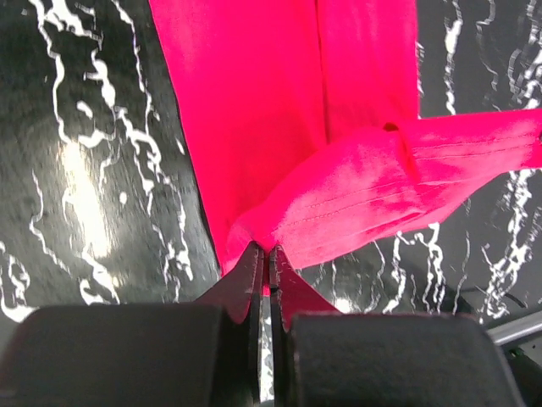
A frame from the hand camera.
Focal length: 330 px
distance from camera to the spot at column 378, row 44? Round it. Its depth is about 27 cm.
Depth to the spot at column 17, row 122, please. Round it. It's 22 cm away.
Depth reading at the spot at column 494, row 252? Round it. That's 41 cm.
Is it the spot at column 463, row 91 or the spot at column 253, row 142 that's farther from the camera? The spot at column 463, row 91 is more distant.
